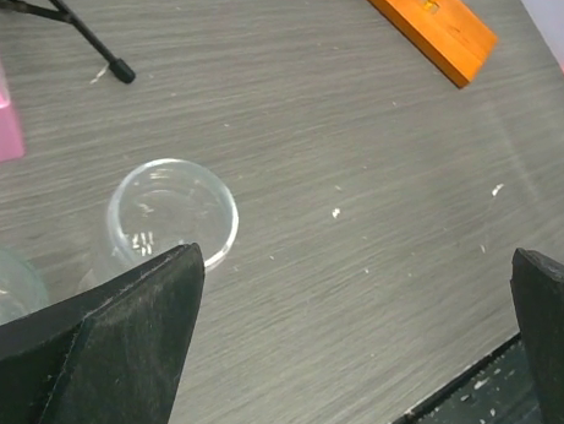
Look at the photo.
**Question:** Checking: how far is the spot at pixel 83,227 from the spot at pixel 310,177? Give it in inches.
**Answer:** about 8.0 inches

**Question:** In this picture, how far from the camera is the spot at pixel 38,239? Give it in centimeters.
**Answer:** about 41.0 centimeters

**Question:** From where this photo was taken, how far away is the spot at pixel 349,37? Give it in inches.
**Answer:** about 24.0 inches

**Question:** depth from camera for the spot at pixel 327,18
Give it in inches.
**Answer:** about 23.9 inches

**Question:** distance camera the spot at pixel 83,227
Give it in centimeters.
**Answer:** about 42.3 centimeters

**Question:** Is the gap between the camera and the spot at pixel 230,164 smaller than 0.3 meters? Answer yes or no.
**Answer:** no

